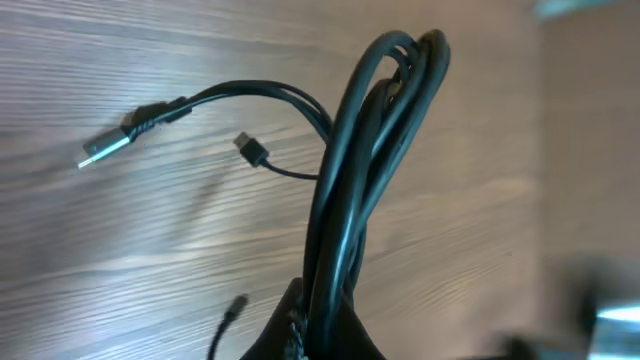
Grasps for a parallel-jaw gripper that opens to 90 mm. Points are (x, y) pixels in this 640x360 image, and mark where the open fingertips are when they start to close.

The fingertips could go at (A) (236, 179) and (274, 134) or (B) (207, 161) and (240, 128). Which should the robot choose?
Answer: A

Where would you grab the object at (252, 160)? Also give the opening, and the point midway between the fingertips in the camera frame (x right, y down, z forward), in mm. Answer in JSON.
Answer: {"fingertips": [[236, 164], [263, 135]], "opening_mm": 47, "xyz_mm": [-80, -35, 368]}

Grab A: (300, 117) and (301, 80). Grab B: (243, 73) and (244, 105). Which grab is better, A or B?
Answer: B

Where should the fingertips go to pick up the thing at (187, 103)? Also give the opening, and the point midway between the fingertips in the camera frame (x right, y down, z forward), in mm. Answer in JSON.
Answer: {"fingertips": [[250, 106], [251, 72]], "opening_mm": 38, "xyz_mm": [-79, -102, 365]}

